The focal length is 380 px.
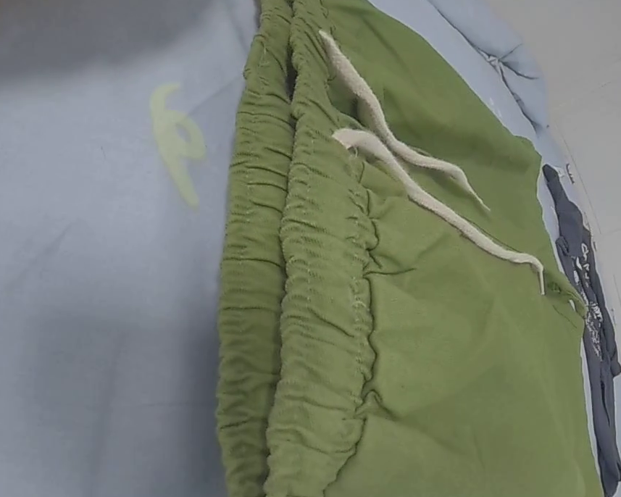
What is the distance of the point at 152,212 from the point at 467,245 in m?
0.18

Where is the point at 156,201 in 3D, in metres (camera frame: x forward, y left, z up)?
(0.117, 0.048, 0.017)

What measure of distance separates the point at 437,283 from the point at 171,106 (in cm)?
13.0

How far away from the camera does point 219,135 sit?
14.9 cm

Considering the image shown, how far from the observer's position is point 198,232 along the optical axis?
0.402 feet

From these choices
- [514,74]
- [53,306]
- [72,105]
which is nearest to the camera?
[53,306]

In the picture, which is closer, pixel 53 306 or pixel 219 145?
pixel 53 306

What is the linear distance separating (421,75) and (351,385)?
0.21 m

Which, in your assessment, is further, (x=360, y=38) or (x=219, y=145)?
(x=360, y=38)

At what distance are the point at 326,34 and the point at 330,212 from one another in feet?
0.37

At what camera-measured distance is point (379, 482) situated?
10.2 centimetres

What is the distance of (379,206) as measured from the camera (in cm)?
16.0

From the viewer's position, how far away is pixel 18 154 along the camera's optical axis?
3.68 inches

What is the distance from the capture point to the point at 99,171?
109 mm

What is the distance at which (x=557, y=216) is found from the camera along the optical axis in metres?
0.67

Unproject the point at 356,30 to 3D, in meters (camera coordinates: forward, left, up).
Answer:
(0.224, -0.029, 0.133)

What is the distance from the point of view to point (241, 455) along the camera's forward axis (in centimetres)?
8.5

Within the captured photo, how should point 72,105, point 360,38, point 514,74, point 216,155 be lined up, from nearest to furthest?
point 72,105 < point 216,155 < point 360,38 < point 514,74

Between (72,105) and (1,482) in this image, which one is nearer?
(1,482)

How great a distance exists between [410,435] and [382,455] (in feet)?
0.05

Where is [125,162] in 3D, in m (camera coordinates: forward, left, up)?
(0.116, 0.058, 0.030)

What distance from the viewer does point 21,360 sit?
0.235 feet

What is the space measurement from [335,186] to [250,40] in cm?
11.1
